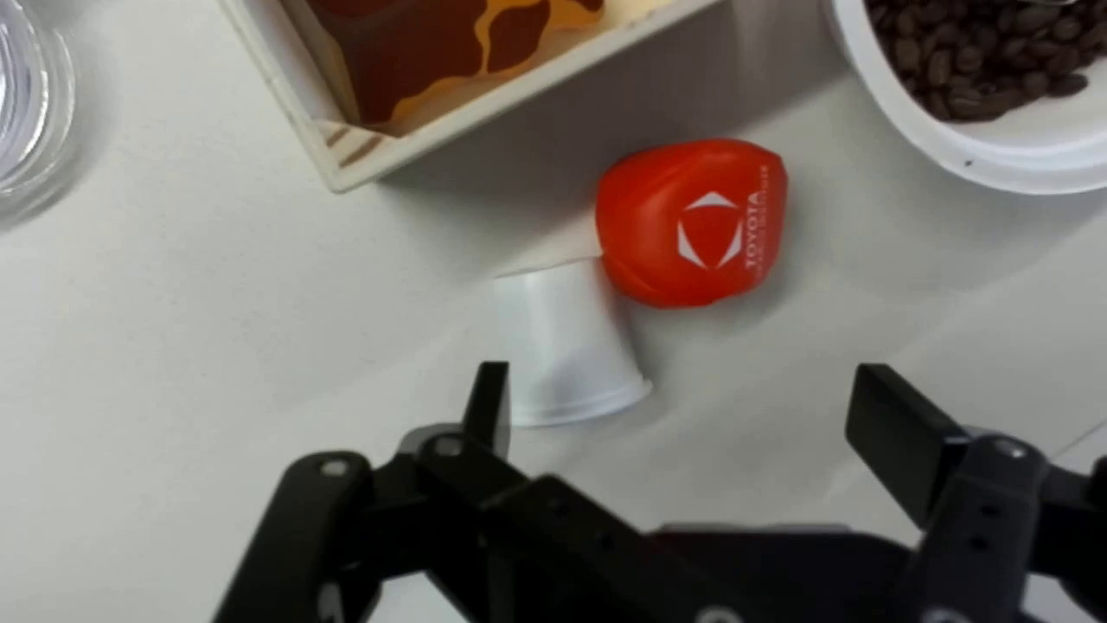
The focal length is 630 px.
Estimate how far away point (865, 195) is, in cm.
23.1
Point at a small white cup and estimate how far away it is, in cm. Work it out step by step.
Location: (566, 346)
Opposite edges: (552, 265), (585, 420)
Apparent size = sqrt((585 - 552)^2 + (420 - 265)^2) = 158 px
True size ≈ 5.3 cm
Depth = focal length * true size / apparent size = 630 * 5.3 / 158 = 21.1 cm
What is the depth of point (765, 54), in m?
0.21
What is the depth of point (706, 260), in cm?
18.5
